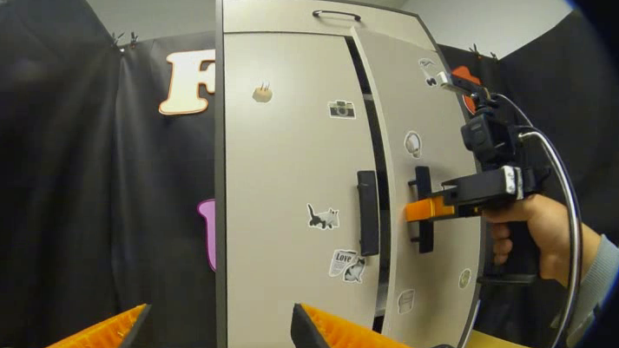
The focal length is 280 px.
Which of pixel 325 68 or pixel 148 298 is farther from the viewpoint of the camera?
pixel 148 298

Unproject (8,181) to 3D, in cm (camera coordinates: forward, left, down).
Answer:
(28.6, 54.9, 0.8)

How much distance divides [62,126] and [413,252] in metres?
0.824

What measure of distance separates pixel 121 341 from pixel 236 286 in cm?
31.6

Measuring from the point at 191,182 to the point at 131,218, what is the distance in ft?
0.788

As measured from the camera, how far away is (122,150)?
765 mm

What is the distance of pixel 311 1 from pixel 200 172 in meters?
0.652

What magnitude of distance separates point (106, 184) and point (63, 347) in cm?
85.6

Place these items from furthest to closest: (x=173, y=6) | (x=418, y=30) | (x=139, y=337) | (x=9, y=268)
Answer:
(x=173, y=6), (x=418, y=30), (x=9, y=268), (x=139, y=337)

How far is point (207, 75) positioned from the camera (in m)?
0.880

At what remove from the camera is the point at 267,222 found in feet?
1.312

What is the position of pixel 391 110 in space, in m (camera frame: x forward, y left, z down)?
(0.436, -0.141, -0.115)

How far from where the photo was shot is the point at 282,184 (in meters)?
0.416

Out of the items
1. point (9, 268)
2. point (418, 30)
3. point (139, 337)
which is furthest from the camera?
point (418, 30)

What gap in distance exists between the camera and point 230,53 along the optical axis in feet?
1.487

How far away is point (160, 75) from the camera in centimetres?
85.7

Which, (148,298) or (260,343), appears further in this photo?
(148,298)

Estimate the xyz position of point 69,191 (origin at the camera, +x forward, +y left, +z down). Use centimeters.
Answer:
(50.2, 59.4, 4.5)

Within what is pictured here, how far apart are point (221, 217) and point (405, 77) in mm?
424

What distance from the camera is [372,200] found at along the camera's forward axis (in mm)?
413

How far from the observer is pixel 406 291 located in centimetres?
39.5

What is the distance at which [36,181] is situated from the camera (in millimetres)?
375

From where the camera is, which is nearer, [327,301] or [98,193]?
[327,301]
